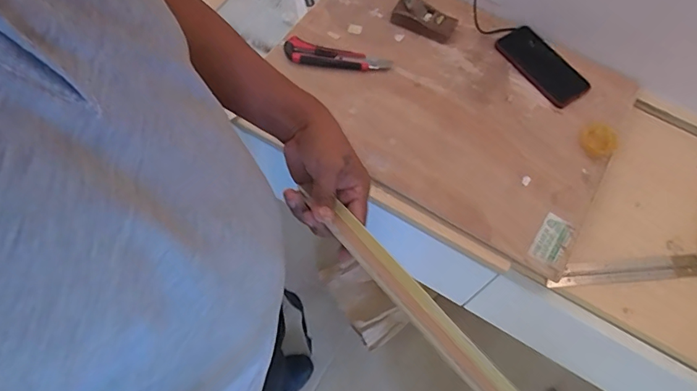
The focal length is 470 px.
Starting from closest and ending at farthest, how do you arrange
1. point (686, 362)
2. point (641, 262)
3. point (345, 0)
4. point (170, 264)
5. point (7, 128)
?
point (7, 128) < point (170, 264) < point (686, 362) < point (641, 262) < point (345, 0)

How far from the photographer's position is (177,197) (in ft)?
0.92

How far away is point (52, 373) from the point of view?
20.4 cm

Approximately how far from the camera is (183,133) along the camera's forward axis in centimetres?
29.0

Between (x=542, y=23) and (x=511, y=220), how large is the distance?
13.65 inches

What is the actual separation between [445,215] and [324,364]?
33.68 inches

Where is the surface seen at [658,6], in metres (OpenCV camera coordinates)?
(0.420, -0.257, 0.643)

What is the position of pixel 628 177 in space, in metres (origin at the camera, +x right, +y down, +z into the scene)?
(0.426, -0.028, 0.721)

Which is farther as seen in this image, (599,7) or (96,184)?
(599,7)

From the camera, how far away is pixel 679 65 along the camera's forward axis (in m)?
0.69

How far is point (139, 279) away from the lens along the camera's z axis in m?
0.24

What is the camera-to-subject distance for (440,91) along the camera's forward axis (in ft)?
2.44

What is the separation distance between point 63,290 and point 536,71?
0.74 m

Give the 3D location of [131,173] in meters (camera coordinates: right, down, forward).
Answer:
(-0.112, -0.011, 0.245)

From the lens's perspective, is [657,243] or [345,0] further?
[345,0]

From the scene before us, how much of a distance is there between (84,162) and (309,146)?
29.7cm

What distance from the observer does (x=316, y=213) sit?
47.6 cm

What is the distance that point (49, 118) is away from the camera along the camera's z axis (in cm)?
19.9

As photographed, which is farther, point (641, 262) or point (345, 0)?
point (345, 0)

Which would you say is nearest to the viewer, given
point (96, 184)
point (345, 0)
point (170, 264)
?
point (96, 184)

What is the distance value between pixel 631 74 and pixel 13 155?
0.84 meters

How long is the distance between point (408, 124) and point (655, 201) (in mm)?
384

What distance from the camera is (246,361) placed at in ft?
1.37
